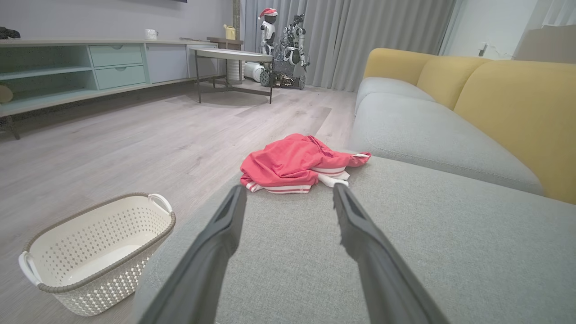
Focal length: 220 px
> Measure how far pixel (235, 161) and pixel (348, 81) are from each other.
A: 10.3 ft
B: 23.4 ft
C: 35.3 ft
D: 15.5 ft
A: 10.3 ft
> Measure how far pixel (510, 138) and pixel (253, 28) are from each other.
A: 25.1 ft
B: 94.2 ft
C: 48.6 ft
D: 13.0 ft
D: 13.0 ft
> Measure how far pixel (451, 186) and pixel (486, 168) are from each other.
A: 0.7 ft
B: 1.1 ft
B: 1.1 ft
> please estimate depth for pixel (235, 161)
A: 38.8 ft
B: 8.5 ft
C: 18.2 ft
D: 4.0 ft
D: 4.0 ft
> Tell me the distance from the viewpoint to pixel (510, 138).
A: 5.8 ft
B: 2.8 ft
B: 2.8 ft
